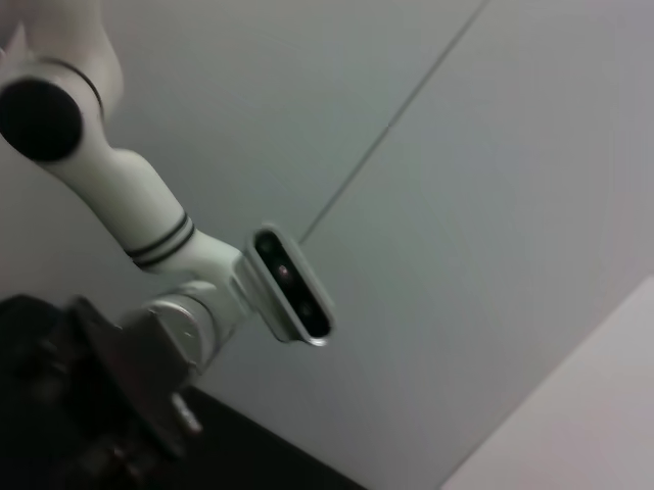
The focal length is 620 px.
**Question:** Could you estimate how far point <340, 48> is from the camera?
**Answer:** 71.8 cm.

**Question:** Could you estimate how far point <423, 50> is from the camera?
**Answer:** 71.5 cm.

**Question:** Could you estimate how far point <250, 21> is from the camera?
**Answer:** 71.2 cm.

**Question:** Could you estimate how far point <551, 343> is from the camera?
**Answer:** 85.6 cm.

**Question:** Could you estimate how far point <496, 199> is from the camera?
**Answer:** 78.0 cm.

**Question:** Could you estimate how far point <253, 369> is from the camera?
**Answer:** 87.8 cm.

